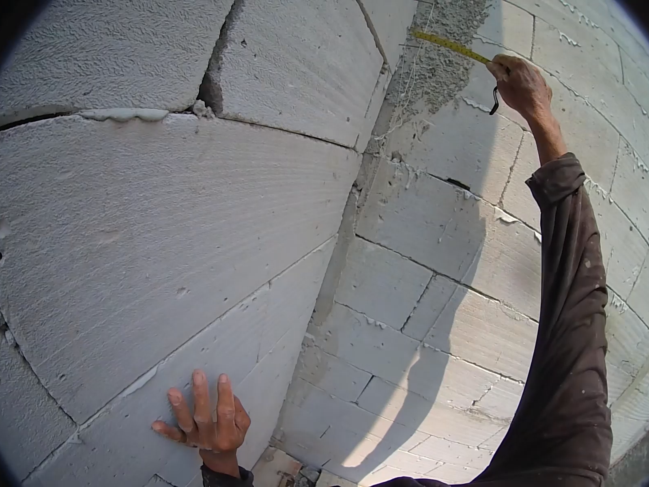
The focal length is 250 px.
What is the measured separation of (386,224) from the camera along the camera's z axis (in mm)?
573

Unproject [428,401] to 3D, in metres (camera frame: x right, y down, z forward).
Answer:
(0.355, 0.533, 0.671)

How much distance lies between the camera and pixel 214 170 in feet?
0.536

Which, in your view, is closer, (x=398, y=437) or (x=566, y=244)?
(x=566, y=244)

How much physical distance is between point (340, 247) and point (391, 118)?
0.338 meters

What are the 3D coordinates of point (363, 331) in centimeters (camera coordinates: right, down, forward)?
(11.2, 25.5, 69.1)

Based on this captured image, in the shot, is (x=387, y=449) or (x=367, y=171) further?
(x=387, y=449)

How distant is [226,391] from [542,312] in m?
0.420

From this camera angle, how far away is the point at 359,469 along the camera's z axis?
38.34 inches

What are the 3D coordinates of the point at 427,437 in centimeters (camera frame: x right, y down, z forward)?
(41.9, 78.4, 72.6)

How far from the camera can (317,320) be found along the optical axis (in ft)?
2.427

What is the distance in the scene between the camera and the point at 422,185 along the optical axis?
512 millimetres

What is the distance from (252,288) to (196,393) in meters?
0.148

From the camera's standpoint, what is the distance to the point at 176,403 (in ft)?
0.603

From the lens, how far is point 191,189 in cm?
15.0

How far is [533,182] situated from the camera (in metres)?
0.243

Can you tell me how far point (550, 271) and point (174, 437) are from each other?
1.653 feet

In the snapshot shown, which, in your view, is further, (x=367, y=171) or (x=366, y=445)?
(x=366, y=445)

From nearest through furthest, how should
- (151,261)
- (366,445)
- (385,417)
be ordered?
(151,261)
(385,417)
(366,445)

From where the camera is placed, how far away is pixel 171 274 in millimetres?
161

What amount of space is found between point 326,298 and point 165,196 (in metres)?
0.612

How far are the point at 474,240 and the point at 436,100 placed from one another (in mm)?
329

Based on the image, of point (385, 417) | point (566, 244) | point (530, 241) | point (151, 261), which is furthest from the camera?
point (385, 417)
